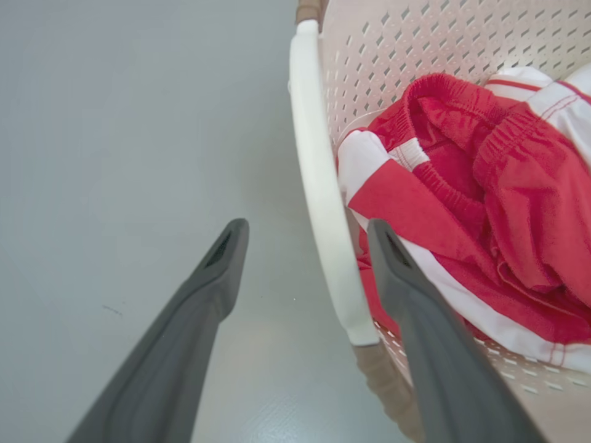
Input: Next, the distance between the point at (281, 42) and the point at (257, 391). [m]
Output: 0.300 m
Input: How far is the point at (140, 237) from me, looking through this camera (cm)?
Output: 24.9 cm
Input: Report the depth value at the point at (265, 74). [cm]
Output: 26.8 cm
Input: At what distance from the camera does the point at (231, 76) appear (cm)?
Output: 26.7 cm
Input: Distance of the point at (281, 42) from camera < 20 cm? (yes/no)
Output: No
